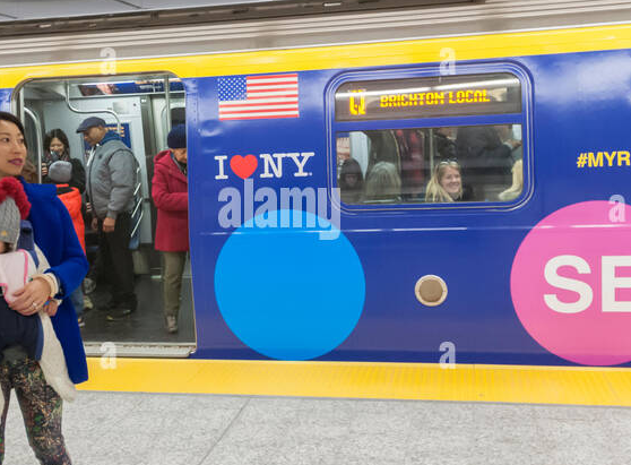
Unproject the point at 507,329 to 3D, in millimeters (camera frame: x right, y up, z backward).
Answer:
(1119, -574, -4819)

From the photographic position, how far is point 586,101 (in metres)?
4.70

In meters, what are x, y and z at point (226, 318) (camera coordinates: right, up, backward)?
(-0.57, -0.55, -5.17)

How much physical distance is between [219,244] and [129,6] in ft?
15.8

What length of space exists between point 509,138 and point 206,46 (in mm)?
1930

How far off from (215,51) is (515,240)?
7.07ft

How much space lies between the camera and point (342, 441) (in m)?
4.25

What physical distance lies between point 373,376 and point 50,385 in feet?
8.41

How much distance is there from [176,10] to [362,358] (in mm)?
2471

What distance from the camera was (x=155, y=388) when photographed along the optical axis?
5205mm

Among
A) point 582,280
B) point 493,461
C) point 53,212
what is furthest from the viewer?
point 582,280

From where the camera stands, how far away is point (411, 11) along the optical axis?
4915 millimetres

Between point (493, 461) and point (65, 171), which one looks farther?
point (65, 171)

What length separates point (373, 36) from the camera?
16.2 feet

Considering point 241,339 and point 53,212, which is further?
point 241,339

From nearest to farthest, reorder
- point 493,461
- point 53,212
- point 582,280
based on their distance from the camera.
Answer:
point 53,212
point 493,461
point 582,280

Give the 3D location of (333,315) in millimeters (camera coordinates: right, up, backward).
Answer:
(103, -511, -5014)

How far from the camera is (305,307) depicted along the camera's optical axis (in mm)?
5039

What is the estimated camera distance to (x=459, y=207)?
4841 millimetres

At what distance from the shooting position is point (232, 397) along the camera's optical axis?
5.07 meters

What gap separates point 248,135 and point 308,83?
1.60 ft

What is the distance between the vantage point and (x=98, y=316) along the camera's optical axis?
7.19m

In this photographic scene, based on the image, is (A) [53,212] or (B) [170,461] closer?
(A) [53,212]
